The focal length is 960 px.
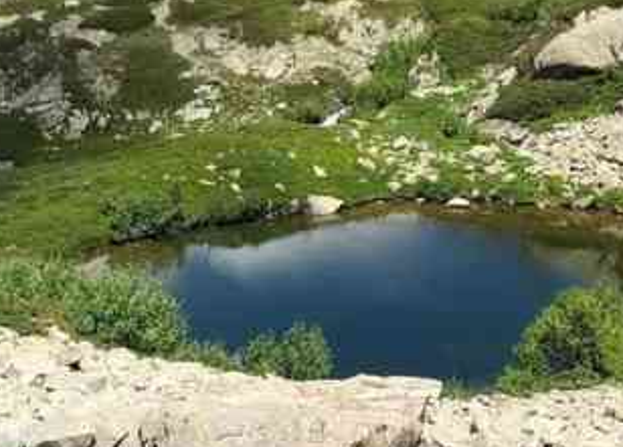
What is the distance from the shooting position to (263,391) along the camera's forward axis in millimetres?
19252

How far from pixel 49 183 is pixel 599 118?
38119 mm

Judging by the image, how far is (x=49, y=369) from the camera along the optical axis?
2156 cm

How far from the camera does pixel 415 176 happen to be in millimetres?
65213

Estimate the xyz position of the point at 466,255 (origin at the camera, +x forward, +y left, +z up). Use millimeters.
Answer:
(51537, -8037, -1734)

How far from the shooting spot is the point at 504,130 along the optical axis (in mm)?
71412

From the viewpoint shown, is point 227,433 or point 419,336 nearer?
point 227,433

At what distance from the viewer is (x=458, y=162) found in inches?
2624

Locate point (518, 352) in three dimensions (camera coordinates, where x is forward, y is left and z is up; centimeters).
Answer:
(3173, -664, -420)

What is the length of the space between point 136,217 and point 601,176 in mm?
29420

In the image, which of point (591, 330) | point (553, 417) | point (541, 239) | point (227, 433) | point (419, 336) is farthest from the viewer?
point (541, 239)

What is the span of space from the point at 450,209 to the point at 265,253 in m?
13.7

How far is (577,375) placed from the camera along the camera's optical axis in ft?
94.6

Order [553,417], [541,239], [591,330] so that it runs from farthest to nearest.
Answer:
[541,239] → [591,330] → [553,417]

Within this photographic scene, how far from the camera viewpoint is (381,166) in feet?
221

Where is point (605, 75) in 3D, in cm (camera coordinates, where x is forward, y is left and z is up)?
(7220, -2087, 1049)

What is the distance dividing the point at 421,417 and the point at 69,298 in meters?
12.7

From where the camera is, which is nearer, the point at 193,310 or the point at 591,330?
the point at 591,330

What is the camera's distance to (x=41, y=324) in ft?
83.0

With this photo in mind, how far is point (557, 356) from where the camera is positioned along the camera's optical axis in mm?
30609

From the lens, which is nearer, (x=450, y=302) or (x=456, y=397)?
(x=456, y=397)

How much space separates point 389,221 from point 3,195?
26.0m

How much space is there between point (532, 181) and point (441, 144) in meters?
8.94
